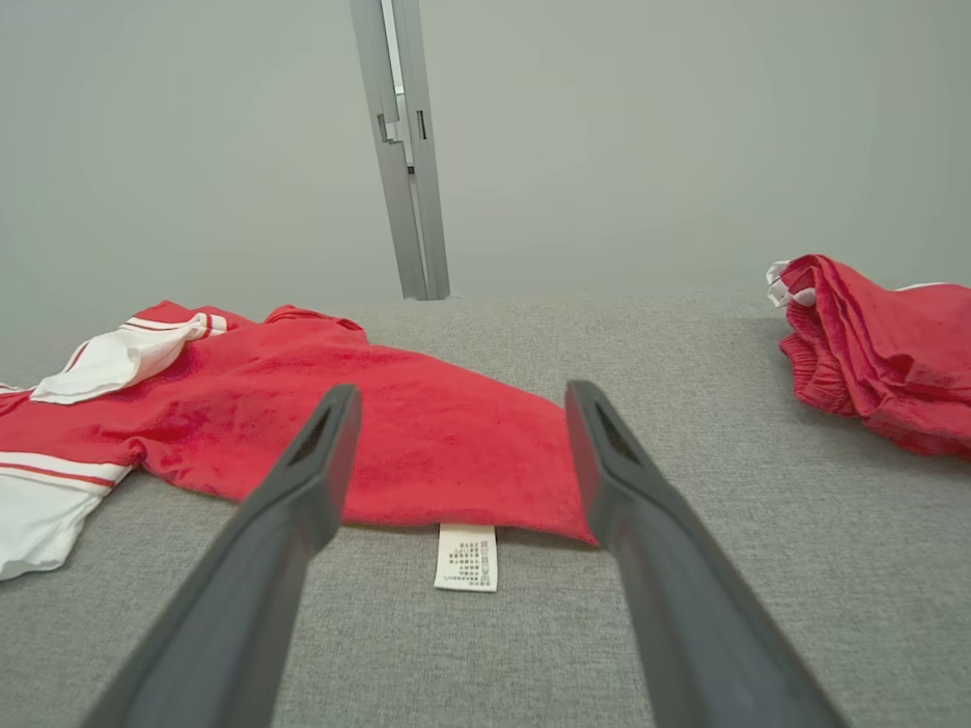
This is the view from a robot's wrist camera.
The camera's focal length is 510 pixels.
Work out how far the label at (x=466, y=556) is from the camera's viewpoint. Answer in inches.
about 8.7 inches
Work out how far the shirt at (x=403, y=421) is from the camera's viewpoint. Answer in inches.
about 10.4 inches
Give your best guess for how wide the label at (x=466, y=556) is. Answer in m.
about 0.026 meters
